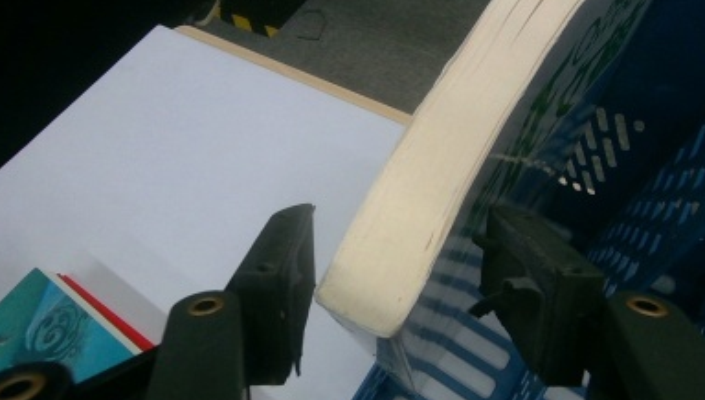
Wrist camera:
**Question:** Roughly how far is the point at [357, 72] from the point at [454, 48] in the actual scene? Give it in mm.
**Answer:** roughly 326 millimetres

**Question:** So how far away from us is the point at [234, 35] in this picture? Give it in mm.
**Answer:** The point at [234, 35] sits about 1508 millimetres away.

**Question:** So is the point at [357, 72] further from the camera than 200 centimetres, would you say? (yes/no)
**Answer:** no

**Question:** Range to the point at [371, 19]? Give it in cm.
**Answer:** Close to 142.2 centimetres.

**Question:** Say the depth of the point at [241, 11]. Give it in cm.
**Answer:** Its depth is about 151.6 centimetres.

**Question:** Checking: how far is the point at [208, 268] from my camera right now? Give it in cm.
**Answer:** I'd estimate 37.5 centimetres.

